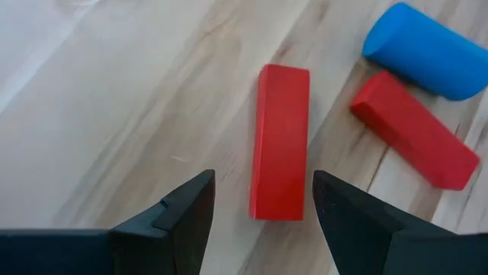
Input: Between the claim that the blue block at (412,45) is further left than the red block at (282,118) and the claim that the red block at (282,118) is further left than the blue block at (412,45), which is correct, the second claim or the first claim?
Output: The second claim.
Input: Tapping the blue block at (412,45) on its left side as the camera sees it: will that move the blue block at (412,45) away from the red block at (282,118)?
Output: Yes.
